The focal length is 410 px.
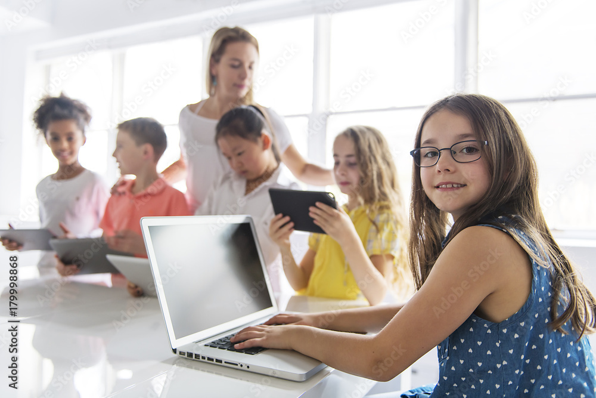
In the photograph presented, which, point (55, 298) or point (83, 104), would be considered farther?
point (83, 104)

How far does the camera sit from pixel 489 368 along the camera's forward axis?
674 millimetres

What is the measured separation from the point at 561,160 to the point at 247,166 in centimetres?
145

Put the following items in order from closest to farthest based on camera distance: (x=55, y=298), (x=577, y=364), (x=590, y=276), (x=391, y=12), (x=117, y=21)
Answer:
1. (x=577, y=364)
2. (x=55, y=298)
3. (x=590, y=276)
4. (x=391, y=12)
5. (x=117, y=21)

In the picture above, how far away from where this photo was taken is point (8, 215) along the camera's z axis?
287 cm

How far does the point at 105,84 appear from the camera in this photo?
2.94 metres

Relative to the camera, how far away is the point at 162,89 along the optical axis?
2838mm

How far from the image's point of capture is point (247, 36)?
1.81 m

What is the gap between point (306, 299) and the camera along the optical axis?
1373 millimetres

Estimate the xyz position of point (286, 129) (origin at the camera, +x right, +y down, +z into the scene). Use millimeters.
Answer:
(-52, -313, 1822)

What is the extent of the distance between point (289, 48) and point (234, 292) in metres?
1.77

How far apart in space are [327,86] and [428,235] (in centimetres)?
156

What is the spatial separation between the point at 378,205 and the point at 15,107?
2.67 m

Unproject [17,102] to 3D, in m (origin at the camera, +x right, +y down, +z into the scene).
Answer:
(-1.93, -0.66, 2.79)

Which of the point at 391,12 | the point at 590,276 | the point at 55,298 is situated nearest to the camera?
the point at 55,298

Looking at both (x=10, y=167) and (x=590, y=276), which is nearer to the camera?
(x=590, y=276)

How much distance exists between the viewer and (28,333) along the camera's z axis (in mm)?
964

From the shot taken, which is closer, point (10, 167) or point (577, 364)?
point (577, 364)

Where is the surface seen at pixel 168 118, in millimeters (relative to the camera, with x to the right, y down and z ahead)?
(-900, -561, 2830)

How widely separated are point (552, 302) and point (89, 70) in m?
3.18

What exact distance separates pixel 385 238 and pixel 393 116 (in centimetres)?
100

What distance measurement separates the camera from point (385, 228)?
4.66ft

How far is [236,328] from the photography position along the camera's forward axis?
0.96 meters
